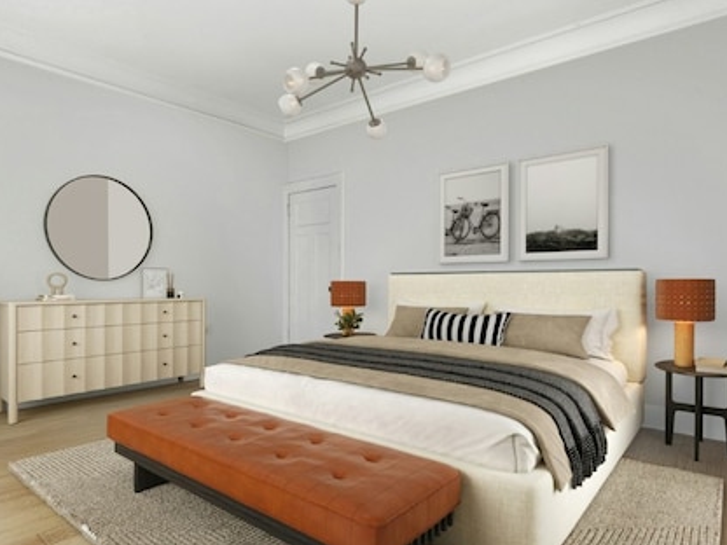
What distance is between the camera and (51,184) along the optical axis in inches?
160

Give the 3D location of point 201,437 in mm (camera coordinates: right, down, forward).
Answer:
(-687, 696, 2050)

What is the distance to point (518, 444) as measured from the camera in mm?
1858

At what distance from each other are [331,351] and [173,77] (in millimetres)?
3279

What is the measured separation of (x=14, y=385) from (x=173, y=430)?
217cm

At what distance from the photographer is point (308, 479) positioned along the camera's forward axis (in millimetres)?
1651

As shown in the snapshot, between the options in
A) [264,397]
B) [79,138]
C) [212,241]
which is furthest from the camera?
[212,241]

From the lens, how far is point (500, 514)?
179 cm

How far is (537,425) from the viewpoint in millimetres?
1956

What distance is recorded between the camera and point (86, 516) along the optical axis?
2.09m

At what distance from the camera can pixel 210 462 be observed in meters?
1.88

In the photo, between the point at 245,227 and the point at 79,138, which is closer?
the point at 79,138

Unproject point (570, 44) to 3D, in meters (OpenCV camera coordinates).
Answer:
(1.58, -1.76, 3.98)

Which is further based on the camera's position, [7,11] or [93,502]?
[7,11]

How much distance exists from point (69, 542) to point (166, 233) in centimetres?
343

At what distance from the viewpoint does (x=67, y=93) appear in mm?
4172

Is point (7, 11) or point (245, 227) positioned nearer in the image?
point (7, 11)

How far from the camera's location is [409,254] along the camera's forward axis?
494 cm

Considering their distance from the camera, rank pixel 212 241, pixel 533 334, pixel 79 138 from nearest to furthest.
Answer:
pixel 533 334 → pixel 79 138 → pixel 212 241

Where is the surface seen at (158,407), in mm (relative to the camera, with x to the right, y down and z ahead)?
(-1054, 691, 2467)

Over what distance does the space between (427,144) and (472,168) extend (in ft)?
1.85

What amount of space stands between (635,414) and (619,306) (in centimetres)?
77

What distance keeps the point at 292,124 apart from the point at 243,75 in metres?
1.31
